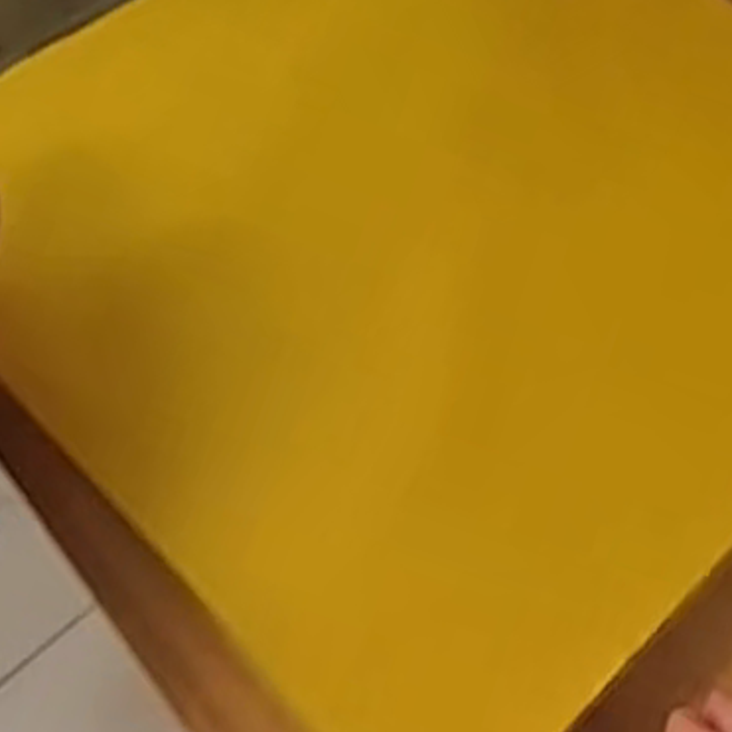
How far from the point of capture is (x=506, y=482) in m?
0.411

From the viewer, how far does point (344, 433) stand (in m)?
0.424

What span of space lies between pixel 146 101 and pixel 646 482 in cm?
22.6

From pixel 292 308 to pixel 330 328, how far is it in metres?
0.015

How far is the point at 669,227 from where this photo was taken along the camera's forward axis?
1.436 ft

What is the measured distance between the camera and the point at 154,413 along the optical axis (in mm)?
430

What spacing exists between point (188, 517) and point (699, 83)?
0.779 ft

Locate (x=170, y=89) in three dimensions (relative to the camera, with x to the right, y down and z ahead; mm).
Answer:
(-70, -101, 482)

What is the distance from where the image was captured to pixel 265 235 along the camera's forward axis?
0.456m

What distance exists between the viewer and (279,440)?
42.5 cm

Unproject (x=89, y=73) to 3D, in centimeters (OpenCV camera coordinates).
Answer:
(-9.9, -10.7, 48.9)

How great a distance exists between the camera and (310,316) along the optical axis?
17.39 inches

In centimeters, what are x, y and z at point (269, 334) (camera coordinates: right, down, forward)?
(-3.1, -1.1, 43.9)

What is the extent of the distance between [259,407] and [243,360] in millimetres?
18

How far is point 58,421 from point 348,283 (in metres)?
0.102

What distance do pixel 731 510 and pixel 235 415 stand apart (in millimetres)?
163

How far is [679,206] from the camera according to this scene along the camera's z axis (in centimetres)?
44.1

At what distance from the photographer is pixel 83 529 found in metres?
0.428
